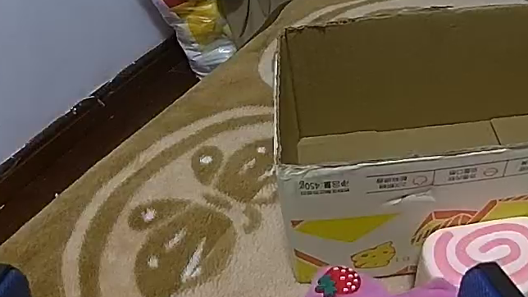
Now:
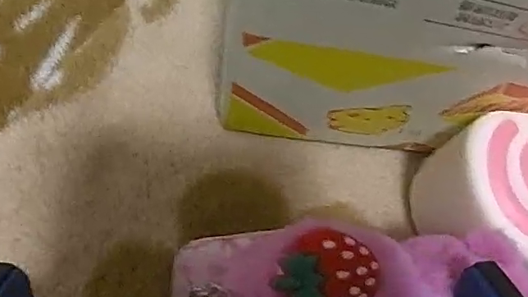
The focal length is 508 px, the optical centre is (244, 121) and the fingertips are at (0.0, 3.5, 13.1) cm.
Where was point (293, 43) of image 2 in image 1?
[315, 220]
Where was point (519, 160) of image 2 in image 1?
[455, 252]
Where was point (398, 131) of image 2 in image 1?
[396, 260]
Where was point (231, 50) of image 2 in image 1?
[287, 232]
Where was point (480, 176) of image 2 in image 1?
[431, 265]
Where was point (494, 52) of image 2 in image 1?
[412, 198]
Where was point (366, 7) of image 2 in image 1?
[338, 194]
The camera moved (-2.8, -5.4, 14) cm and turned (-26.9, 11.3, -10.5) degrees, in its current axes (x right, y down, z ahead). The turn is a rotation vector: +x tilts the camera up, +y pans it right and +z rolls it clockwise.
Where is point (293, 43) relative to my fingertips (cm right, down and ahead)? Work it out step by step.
Match in image 1: (315, 220)
Lens distortion: small
Without the rotation = (315, 220) rotated by (26.9, -11.3, 10.5) degrees = (216, -21)
Disparity in x = 216 - 293 = -77 px
Pixels from centre = 216 - 244 = -28 px
Depth = (focal length · move right - pixels from centre · move ahead) / disparity = (508 · (-2.8) - (-28) · 14) / (-77) = (-1422.4 - (-392)) / (-77) = -1030.4 / (-77) = 13.4 cm
Right of the camera = (x - centre x) · depth / focal length = (293 - 244) · 13.4 / 508 = 1.3 cm
Down from the camera = (y - centre y) · depth / focal length = (43 - 121) · 13.4 / 508 = -2.1 cm
Offset = (right, down, depth) - fingertips = (1.3, -2.1, 13.4) - (0.0, 3.5, 13.1) = (1.3, -5.6, 0.3) cm
Between the fingers? no
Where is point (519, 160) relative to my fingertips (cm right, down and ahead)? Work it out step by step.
Match in image 1: (455, 252)
Lens distortion: noticeable, but triangulation still works here
Without the rotation = (455, 252) rotated by (26.9, -11.3, 10.5) degrees = (337, 34)
Disparity in x = 337 - 519 = -182 px
Pixels from centre = 337 - 244 = 93 px
Depth = (focal length · move right - pixels from centre · move ahead) / disparity = (508 · (-2.8) - 93 · 14) / (-182) = (-1422.4 - 1302) / (-182) = -2724.4 / (-182) = 15.0 cm
Right of the camera ≈ 9.1 cm
Down from the camera ≈ 1.3 cm
Offset = (right, down, depth) - fingertips = (9.1, 1.3, 15.0) - (0.0, 3.5, 13.1) = (9.1, -2.2, 1.9) cm
Between the fingers? no
